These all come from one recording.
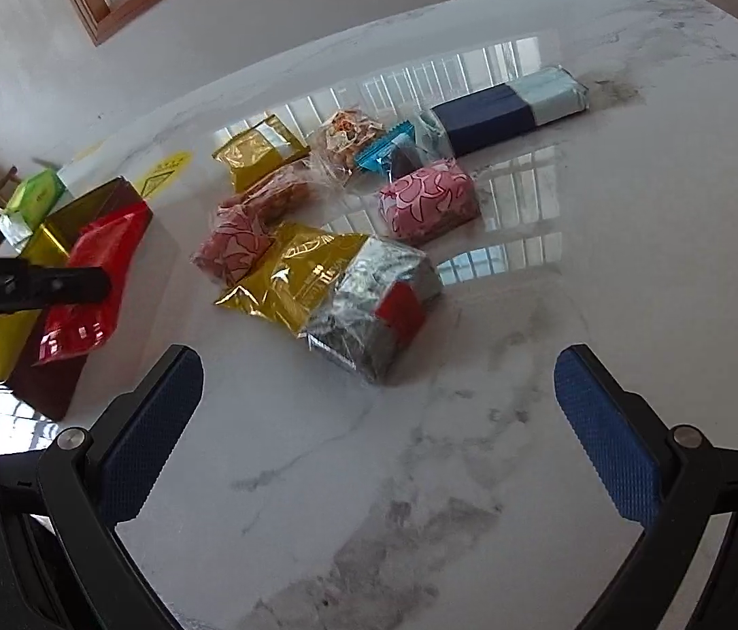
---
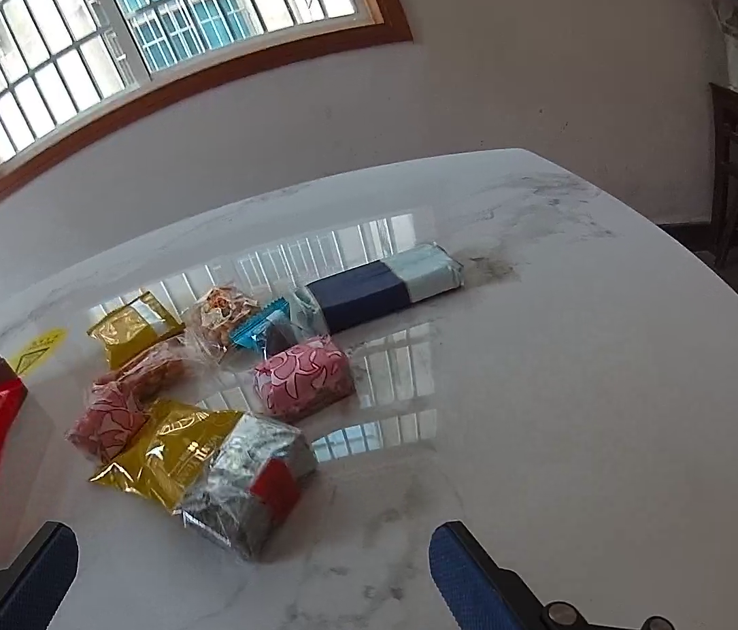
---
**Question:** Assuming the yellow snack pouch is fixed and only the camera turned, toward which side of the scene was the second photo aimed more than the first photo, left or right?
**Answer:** right

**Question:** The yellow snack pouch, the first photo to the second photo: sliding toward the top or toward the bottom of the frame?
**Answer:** toward the bottom

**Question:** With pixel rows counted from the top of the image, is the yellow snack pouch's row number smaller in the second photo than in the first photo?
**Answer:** no

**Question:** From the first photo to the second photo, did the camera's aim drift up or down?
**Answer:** up

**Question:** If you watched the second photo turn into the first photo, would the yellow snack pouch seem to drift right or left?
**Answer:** right

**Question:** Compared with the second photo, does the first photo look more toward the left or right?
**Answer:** left

